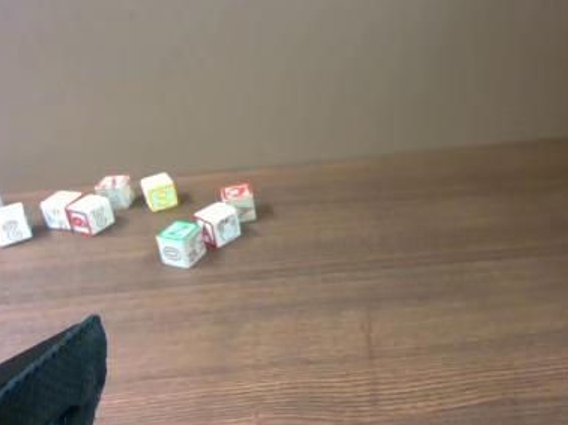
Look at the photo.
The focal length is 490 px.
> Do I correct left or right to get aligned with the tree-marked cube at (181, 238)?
The tree-marked cube at (181, 238) lies to the gripper's left.
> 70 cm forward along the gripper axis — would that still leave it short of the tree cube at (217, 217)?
no
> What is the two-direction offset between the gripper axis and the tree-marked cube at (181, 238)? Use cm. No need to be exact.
The in-plane displacement from the gripper axis to the tree-marked cube at (181, 238) amounts to 14 cm left and 16 cm down.
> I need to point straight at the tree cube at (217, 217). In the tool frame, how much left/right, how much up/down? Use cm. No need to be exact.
To line the gripper up with the tree cube at (217, 217) in its own frame, it should move 12 cm left and 16 cm down.
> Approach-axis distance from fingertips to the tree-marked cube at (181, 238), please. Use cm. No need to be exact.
The approach-axis offset between the TCP and the tree-marked cube at (181, 238) is 29 cm.
